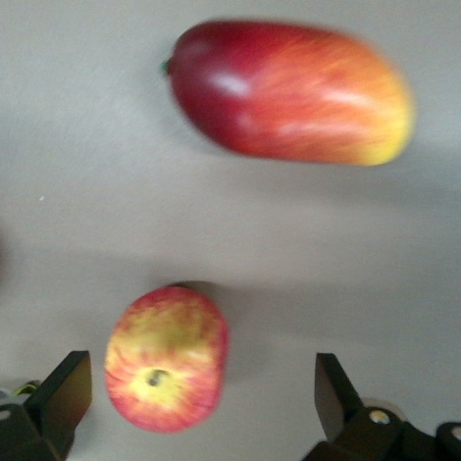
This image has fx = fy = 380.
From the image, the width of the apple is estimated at 6.2 centimeters.
